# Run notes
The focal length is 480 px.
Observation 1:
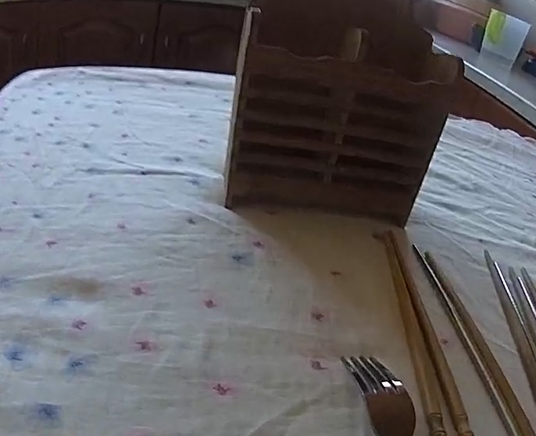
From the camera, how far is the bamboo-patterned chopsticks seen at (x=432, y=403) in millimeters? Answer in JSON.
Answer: {"answer_mm": 212}
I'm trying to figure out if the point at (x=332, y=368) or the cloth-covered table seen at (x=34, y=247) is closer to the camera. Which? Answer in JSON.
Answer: {"answer": "point at (x=332, y=368)"}
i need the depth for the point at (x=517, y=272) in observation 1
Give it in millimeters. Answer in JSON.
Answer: {"answer_mm": 345}
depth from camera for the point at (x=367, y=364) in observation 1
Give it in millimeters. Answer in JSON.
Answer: {"answer_mm": 231}
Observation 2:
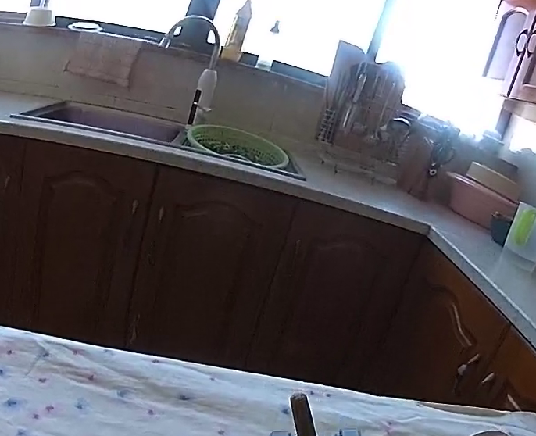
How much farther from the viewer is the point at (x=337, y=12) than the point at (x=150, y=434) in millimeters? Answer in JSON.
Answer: {"answer_mm": 1427}
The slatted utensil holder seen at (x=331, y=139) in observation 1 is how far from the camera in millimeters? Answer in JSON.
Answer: {"answer_mm": 329}
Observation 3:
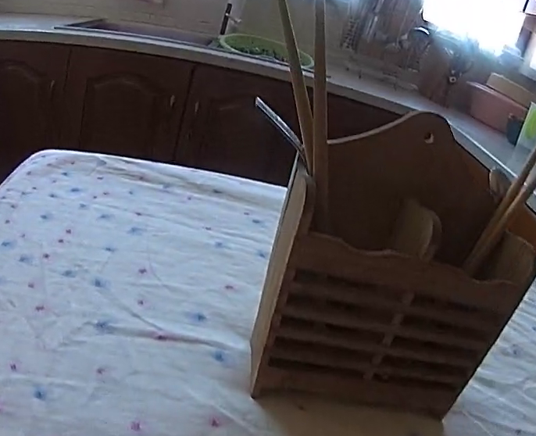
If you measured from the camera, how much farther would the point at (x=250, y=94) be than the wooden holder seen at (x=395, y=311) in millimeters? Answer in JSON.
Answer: {"answer_mm": 1045}
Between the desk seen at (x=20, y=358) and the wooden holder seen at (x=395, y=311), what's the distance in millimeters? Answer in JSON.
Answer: {"answer_mm": 230}
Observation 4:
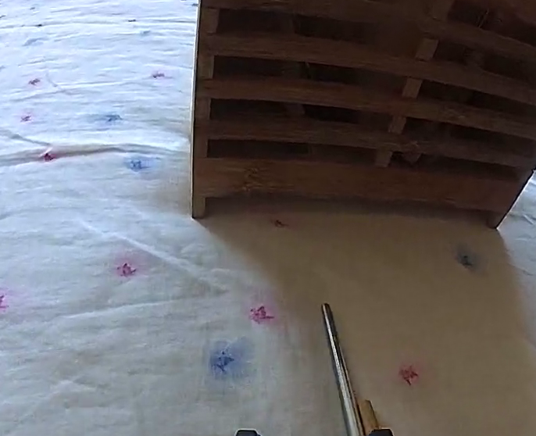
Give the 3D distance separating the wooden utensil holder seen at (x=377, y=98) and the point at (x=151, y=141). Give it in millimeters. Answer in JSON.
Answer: {"answer_mm": 104}
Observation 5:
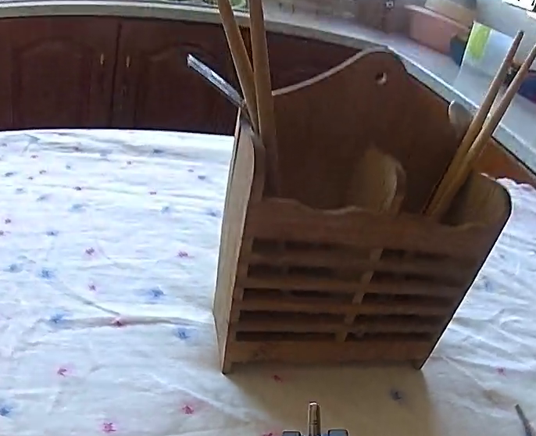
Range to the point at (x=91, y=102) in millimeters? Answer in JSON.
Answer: {"answer_mm": 1252}
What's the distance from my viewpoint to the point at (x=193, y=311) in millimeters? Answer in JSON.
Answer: {"answer_mm": 316}
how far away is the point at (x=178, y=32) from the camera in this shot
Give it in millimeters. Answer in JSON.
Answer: {"answer_mm": 1200}
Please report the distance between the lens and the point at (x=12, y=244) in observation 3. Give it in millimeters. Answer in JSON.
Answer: {"answer_mm": 370}
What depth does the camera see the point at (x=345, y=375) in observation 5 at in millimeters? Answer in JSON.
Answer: {"answer_mm": 291}
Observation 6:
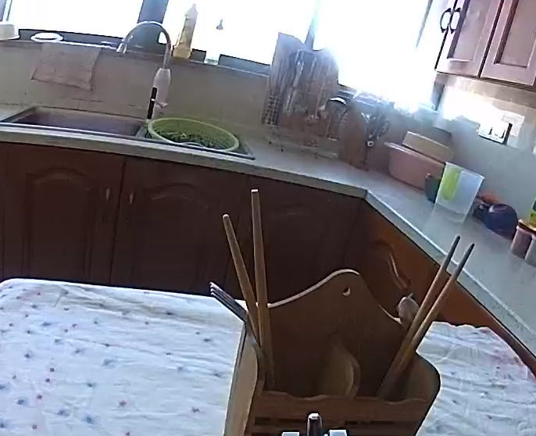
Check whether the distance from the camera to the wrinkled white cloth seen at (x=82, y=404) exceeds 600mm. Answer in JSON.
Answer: {"answer": false}
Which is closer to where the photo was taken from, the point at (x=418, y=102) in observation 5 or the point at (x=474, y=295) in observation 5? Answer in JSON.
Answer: {"answer": "point at (x=418, y=102) in observation 5"}
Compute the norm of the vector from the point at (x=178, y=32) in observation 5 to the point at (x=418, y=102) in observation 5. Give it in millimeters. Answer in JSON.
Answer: {"answer_mm": 1069}
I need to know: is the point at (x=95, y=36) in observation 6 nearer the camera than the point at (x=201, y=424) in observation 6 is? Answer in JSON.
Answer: {"answer": false}
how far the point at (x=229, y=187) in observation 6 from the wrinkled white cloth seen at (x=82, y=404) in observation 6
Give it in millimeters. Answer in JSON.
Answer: {"answer_mm": 1040}
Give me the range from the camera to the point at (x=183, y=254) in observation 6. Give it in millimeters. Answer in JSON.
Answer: {"answer_mm": 1448}
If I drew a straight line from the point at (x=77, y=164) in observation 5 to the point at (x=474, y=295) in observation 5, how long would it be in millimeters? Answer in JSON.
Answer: {"answer_mm": 402}
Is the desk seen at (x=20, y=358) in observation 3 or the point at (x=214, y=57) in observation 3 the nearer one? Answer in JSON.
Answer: {"answer": "desk seen at (x=20, y=358) in observation 3"}
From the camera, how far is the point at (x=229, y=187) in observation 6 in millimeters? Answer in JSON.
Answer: {"answer_mm": 1411}
